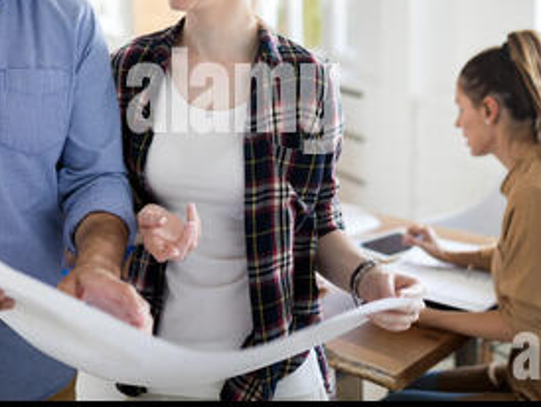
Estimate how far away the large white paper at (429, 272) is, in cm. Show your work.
Edge pixels: (365, 251), (491, 278)
Actual span ≈ 33.5 cm
Span in pixels = √((491 - 365)² + (278 - 251)²) = 129 px
Focal length ≈ 730 px
Depth = focal length × actual span / span in pixels = 730 × 33.5 / 129 = 189.6 cm
